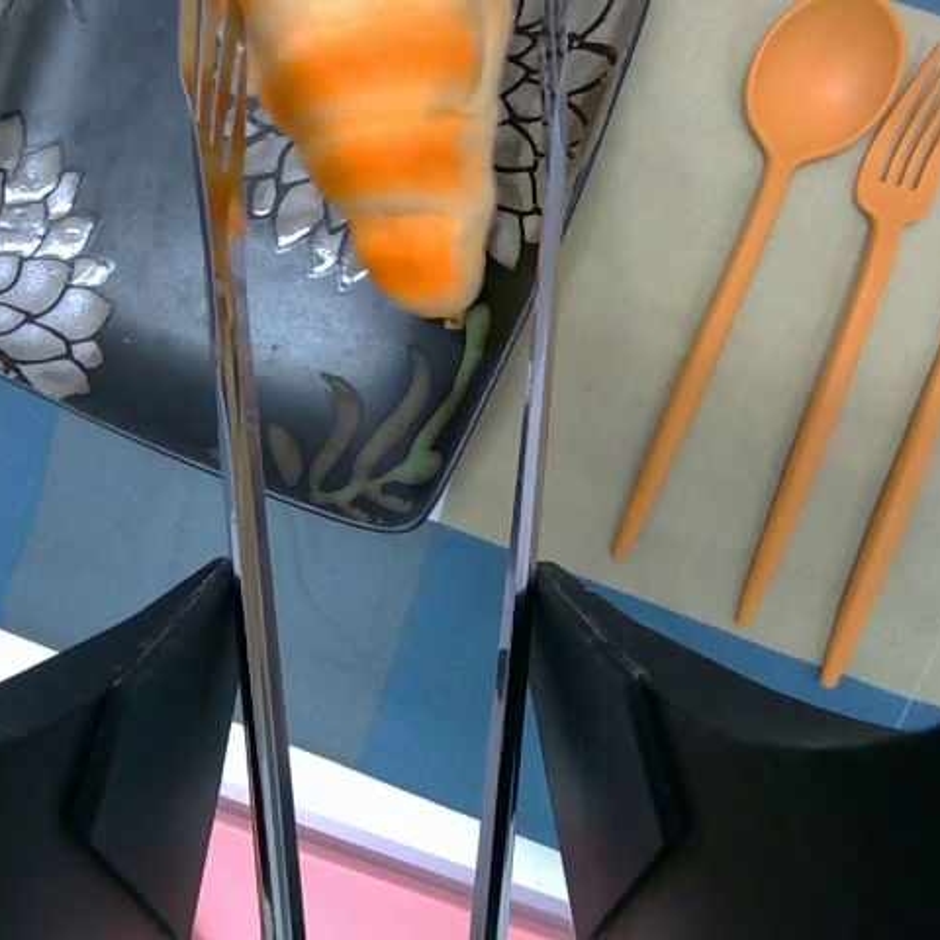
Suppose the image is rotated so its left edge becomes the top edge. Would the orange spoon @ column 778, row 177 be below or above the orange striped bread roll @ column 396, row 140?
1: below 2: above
1
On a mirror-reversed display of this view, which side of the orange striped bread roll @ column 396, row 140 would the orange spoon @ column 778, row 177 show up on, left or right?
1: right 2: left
2
